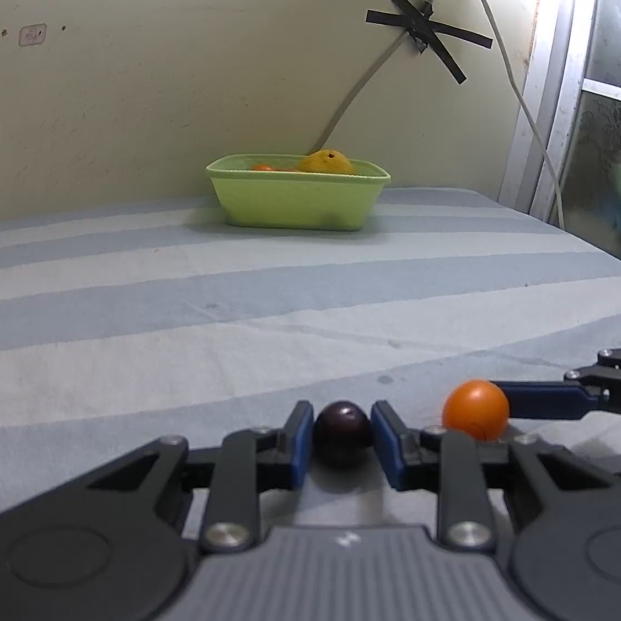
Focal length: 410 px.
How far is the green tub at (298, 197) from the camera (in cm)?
37.4
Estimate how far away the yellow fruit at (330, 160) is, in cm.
46.9
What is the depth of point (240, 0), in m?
0.364
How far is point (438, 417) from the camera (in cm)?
18.4
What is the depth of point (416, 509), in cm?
14.1
